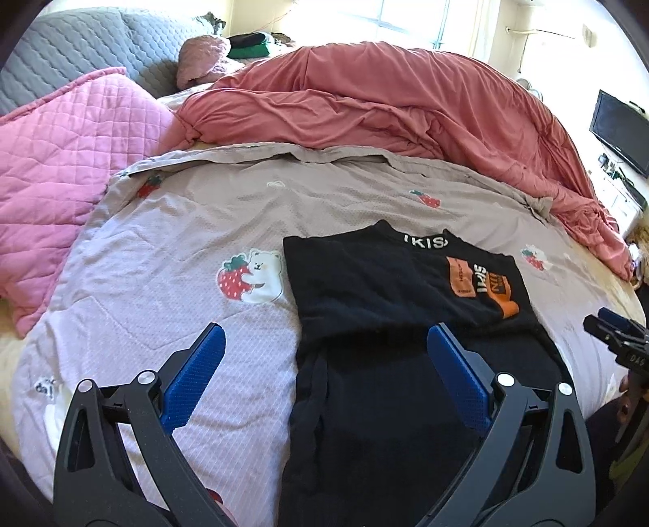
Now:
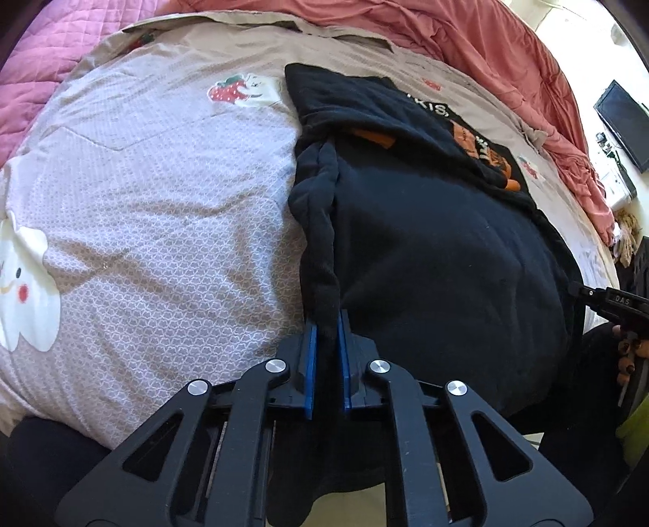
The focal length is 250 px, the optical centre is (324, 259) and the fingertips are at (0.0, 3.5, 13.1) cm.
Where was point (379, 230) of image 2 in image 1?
[357, 444]
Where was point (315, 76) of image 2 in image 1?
[311, 256]
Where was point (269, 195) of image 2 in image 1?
[277, 416]
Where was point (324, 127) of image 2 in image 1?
[318, 339]
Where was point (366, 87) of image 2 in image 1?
[360, 261]
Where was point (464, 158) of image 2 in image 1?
[455, 319]
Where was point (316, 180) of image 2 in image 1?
[307, 407]
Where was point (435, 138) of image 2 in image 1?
[427, 307]
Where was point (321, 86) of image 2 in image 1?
[316, 275]
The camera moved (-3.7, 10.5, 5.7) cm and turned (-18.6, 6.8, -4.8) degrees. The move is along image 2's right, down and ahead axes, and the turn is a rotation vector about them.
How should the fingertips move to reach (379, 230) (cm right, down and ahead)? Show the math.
Match in image 1: (357, 444)
Lens distortion: too large to triangulate
Estimated depth ~ 13.6 cm
Right of the camera = (x - centre x) * depth / focal length = (379 - 324) * 13.6 / 250 = 3.0 cm
Down from the camera = (y - centre y) * depth / focal length = (230 - 259) * 13.6 / 250 = -1.6 cm
Offset = (right, down, depth) - fingertips = (3.0, -1.6, 13.6) - (0.0, 3.5, 13.1) = (3.0, -5.1, 0.5) cm
Between the fingers? no
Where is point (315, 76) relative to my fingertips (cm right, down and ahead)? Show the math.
Match in image 1: (311, 256)
Lens distortion: too large to triangulate
Estimated depth ~ 23.0 cm
Right of the camera ~ -1.0 cm
Down from the camera ~ -20.9 cm
Offset = (right, down, depth) - fingertips = (-1.0, -20.9, 23.0) - (0.0, 3.5, 13.1) = (-1.0, -24.4, 9.9) cm
Between the fingers? no
